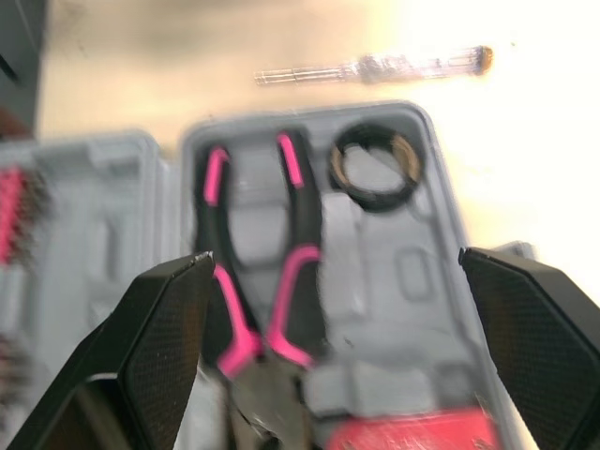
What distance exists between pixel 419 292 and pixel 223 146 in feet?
0.374

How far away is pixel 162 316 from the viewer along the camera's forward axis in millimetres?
67

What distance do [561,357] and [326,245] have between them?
109 mm

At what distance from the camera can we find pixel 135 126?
0.652ft

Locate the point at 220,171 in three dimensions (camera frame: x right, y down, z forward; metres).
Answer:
(-0.038, -0.026, 0.173)

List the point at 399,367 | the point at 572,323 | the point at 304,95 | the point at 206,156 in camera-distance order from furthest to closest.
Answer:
1. the point at 304,95
2. the point at 206,156
3. the point at 399,367
4. the point at 572,323

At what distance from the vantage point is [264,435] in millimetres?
137

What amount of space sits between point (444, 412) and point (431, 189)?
0.307 feet

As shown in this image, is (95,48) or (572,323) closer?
(572,323)

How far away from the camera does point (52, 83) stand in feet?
0.698

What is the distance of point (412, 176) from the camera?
17.1 cm

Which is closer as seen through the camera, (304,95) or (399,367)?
(399,367)

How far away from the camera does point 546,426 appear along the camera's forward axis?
0.067 m

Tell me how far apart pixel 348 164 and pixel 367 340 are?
0.083 m

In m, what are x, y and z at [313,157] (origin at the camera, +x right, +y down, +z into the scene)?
(0.006, -0.034, 0.181)

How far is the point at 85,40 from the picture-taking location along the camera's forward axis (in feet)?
0.743

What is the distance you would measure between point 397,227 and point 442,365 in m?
0.060

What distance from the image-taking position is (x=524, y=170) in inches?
7.25

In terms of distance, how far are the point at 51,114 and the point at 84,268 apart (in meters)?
0.101

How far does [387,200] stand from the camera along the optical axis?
0.168 meters

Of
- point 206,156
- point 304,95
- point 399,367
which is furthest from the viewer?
point 304,95

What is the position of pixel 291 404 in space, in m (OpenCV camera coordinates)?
(-0.004, 0.068, 0.139)
